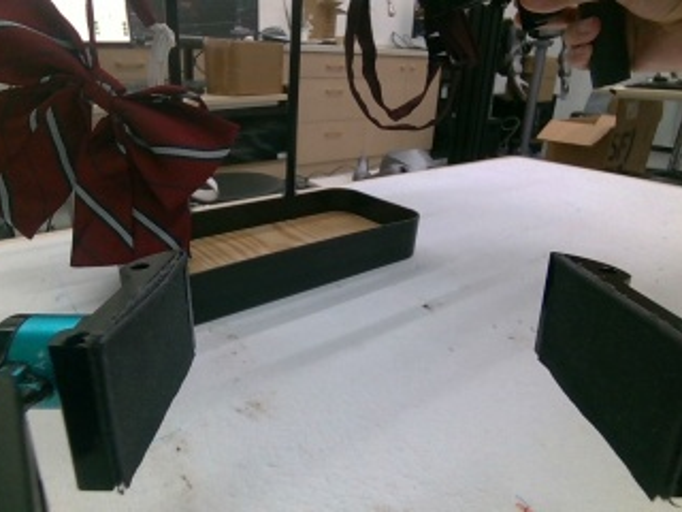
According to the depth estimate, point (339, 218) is 38.6 cm from the camera.
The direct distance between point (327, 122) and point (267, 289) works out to 282.7 cm.
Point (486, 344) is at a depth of 24.4 cm.
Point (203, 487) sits 15.4 cm from the camera.
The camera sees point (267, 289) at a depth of 26.8 cm.
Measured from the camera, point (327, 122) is 295.7 cm away.
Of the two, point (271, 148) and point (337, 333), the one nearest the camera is point (337, 333).
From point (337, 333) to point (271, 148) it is 295.1 cm.
